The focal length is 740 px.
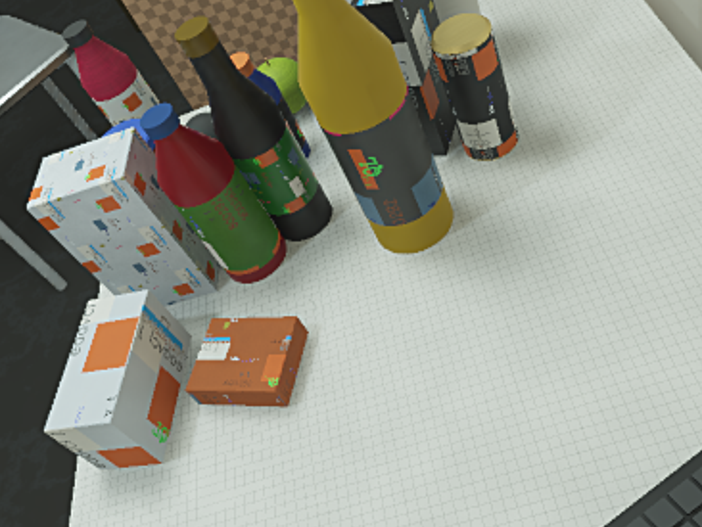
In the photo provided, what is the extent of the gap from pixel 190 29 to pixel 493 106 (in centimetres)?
26.7

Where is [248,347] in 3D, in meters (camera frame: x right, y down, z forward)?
(-0.088, 0.072, 0.633)

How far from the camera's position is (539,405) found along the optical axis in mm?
537

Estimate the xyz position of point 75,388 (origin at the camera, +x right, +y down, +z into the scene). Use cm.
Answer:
(-22.5, 10.2, 60.2)

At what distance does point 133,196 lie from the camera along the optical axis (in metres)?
0.63

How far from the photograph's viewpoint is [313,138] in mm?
825

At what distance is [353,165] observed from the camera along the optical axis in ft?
1.95

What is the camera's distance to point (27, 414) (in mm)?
1641

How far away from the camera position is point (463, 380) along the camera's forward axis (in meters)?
0.57

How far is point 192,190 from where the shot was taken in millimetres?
623

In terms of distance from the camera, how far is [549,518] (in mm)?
485
